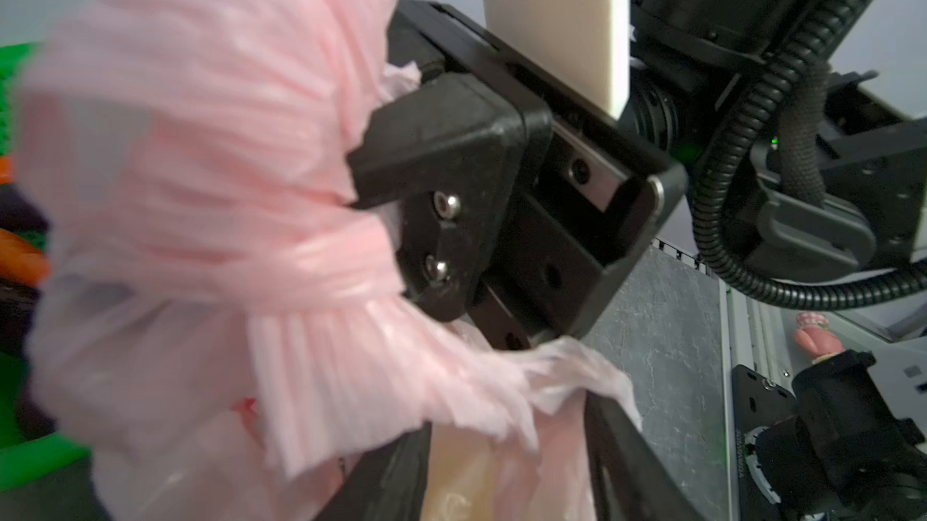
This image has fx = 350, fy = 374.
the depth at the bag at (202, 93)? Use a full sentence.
Seen from the camera, the bag lies at a depth of 4.1 centimeters.

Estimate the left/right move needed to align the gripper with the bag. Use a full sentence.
The lateral offset of the bag from the gripper fingertips is 3.4 centimeters left.

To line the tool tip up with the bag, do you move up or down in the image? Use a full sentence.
For pointing at the bag, the required shift in the wrist image is up.

